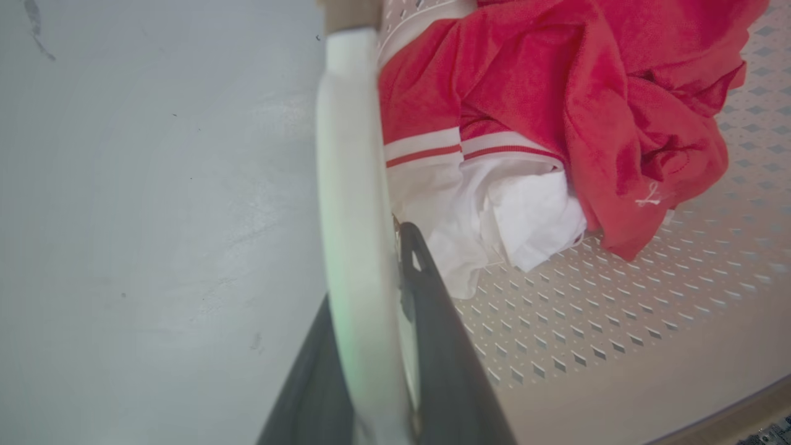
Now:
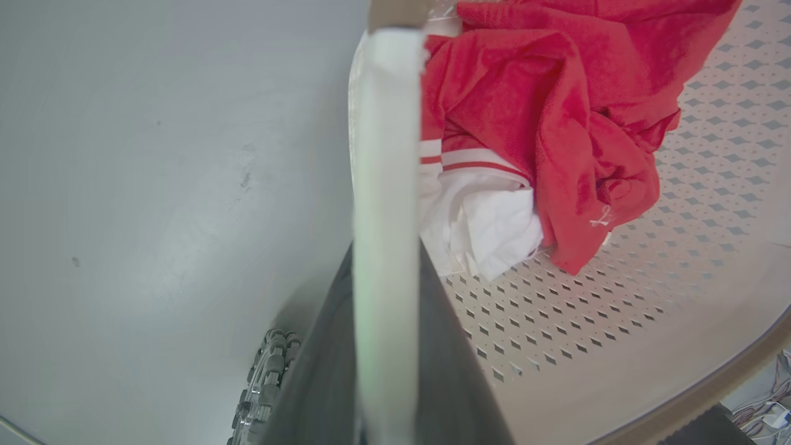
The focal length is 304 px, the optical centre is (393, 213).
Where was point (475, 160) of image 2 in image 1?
moved
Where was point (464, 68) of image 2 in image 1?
moved
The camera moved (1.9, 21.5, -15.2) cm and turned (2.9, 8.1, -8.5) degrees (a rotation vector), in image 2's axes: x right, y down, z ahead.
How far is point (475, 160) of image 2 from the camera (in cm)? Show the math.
In image 1: it moved, so can't triangulate
Depth ≈ 19.5 cm
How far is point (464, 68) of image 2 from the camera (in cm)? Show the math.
In image 1: it moved, so can't triangulate
Depth ≈ 17.7 cm
